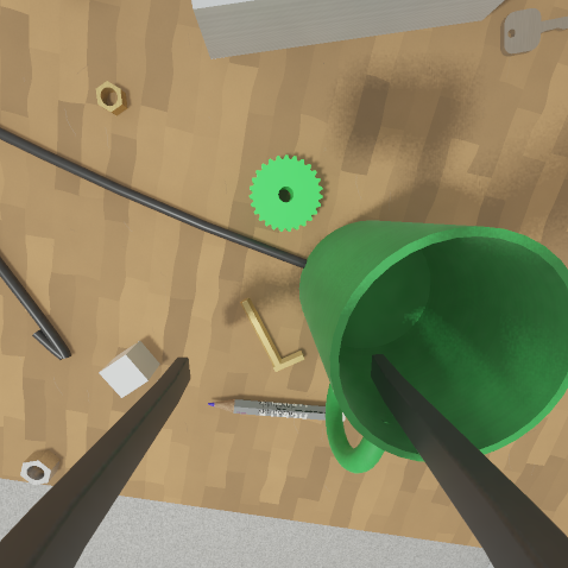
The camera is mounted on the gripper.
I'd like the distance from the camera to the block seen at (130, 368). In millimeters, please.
176 millimeters

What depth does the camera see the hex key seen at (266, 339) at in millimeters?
193 millimeters

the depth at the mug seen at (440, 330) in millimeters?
176 millimeters

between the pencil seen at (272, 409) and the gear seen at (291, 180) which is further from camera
The pencil

